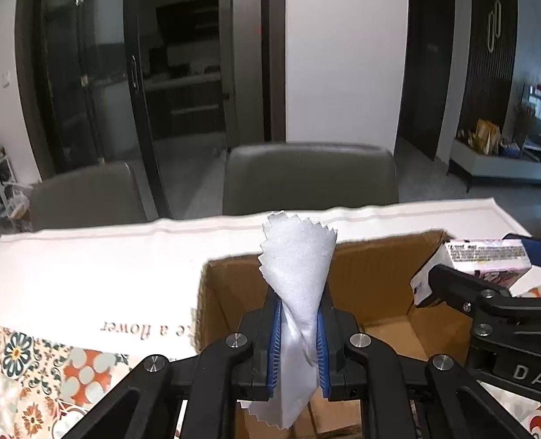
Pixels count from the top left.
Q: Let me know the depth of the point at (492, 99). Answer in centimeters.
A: About 174.3 centimetres.
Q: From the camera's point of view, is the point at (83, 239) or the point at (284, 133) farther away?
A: The point at (284, 133).
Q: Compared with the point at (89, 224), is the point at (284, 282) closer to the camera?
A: Yes.
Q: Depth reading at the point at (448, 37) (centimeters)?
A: About 174.4 centimetres.
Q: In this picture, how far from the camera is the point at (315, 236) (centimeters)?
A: About 11.0 centimetres.
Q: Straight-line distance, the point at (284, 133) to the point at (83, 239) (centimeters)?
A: About 101.4 centimetres.
